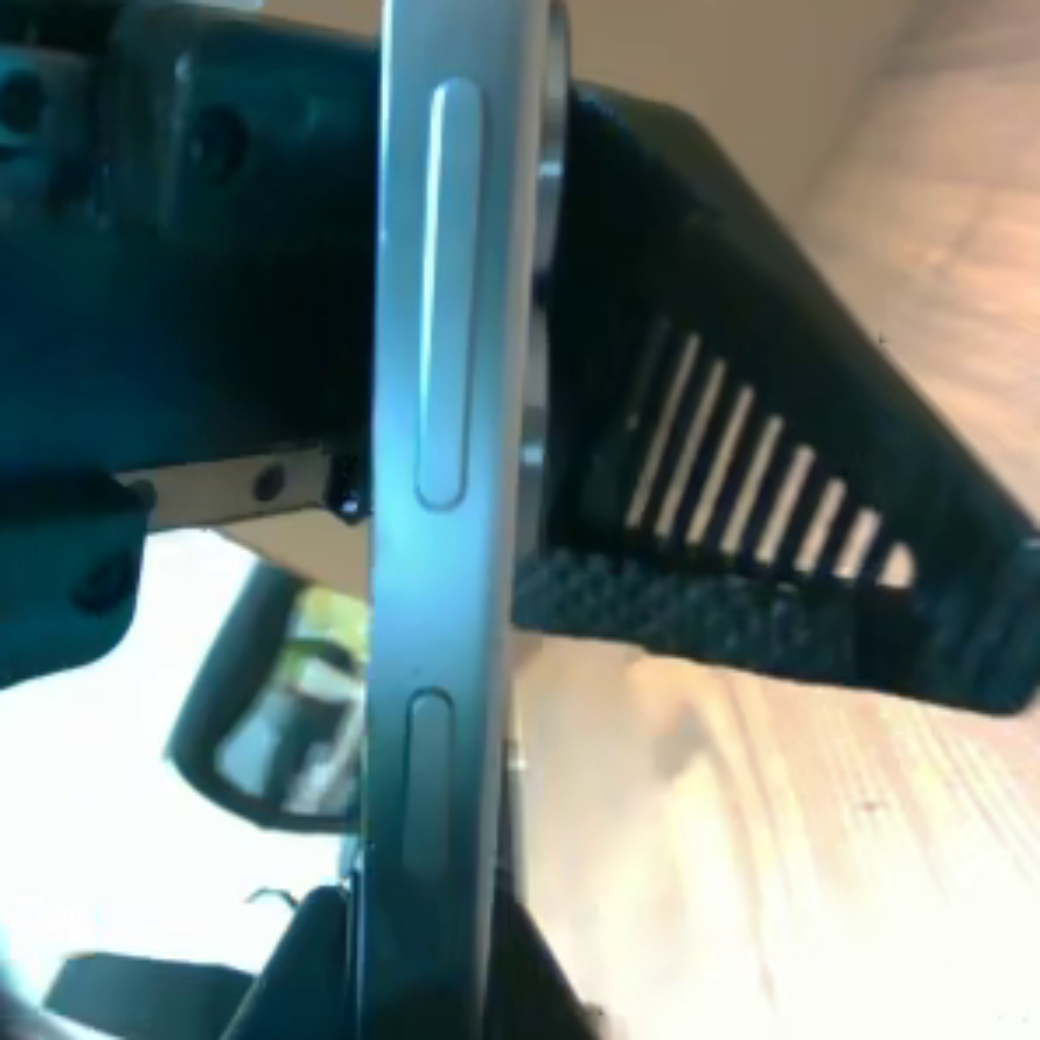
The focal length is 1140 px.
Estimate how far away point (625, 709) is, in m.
0.665
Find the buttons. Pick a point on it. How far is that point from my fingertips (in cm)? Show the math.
Where the fingertips would meet: at (417, 939), depth ~ 9.5 cm
Buttons: at (449, 421), depth ~ 6.2 cm
Ahead = object depth - fingertip depth = 6.2 - 9.5 = -3.3 cm
Right of the fingertips ~ 0.2 cm
Down from the fingertips ~ -4.0 cm
Total distance = sqrt(ahead**2 + right**2 + down**2) = sqrt((-3.3)**2 + 0.2**2 + (-4.0)**2) = 5.2 cm
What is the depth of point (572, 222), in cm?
12.6
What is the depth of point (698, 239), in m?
0.112
